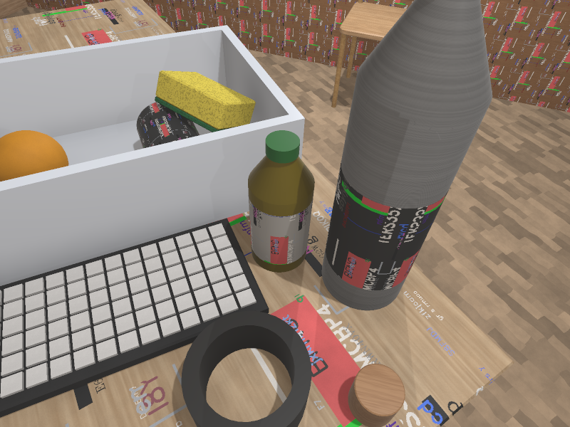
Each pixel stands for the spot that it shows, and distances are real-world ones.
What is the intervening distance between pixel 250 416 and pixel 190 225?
0.223 meters

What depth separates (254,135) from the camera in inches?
16.07

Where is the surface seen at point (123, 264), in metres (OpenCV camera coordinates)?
(-0.172, 0.054, 0.413)

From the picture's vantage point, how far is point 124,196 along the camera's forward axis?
392 mm

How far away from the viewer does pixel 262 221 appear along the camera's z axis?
37.3 centimetres

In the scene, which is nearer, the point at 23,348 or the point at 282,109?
the point at 23,348

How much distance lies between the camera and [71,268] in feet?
1.325

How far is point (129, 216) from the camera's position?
413mm

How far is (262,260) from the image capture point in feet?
1.385

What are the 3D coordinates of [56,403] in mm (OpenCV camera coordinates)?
(-196, 163, 332)

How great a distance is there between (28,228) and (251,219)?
213 mm

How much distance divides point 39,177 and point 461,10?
351 millimetres

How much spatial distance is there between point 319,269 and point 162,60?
1.243 feet

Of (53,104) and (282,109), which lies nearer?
(282,109)

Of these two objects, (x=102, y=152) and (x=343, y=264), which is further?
(x=102, y=152)

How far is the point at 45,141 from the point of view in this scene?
391mm

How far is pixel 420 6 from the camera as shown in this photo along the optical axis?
21.9cm

